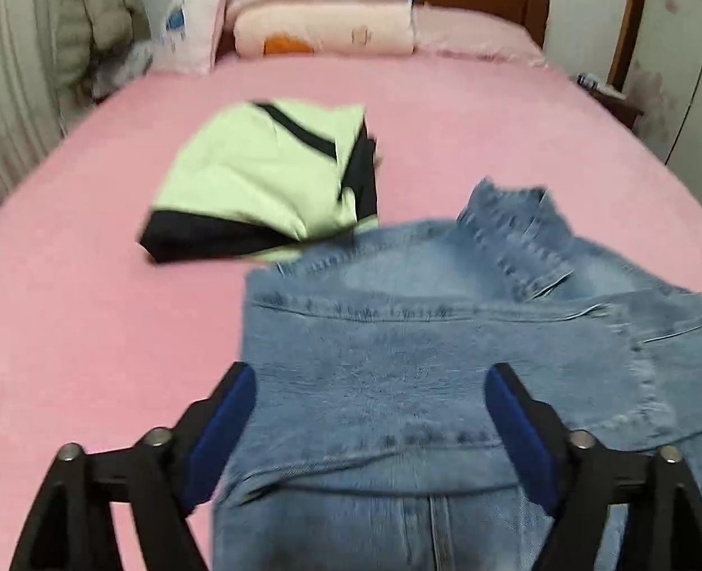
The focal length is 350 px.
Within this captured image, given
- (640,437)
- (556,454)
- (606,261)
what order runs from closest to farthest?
(556,454)
(640,437)
(606,261)

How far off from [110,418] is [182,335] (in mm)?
106

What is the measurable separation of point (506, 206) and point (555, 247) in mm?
83

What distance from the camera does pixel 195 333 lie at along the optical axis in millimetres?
290

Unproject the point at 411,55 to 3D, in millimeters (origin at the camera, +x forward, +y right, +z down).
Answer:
(1029, 208, -829)

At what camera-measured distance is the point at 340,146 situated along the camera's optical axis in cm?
41.5

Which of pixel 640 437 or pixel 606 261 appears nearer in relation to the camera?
pixel 640 437

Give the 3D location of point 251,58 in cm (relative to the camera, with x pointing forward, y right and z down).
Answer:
(97.1, -35.6, -78.0)

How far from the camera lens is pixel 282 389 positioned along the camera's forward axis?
0.251 metres

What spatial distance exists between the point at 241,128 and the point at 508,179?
0.408 meters

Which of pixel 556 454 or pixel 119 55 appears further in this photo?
pixel 119 55

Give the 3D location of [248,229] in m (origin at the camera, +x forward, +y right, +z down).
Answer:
(0.339, -0.105, -0.056)

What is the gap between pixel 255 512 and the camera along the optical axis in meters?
0.187

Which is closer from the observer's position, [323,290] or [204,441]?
[204,441]

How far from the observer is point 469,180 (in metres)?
0.462

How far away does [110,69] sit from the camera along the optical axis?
1144mm

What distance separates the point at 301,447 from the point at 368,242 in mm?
215

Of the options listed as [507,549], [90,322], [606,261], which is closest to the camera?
[507,549]

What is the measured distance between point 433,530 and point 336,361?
5.89 inches

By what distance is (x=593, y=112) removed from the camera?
2.631 ft

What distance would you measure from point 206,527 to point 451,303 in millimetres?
278

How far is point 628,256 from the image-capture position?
0.363m

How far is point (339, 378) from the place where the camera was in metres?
0.259
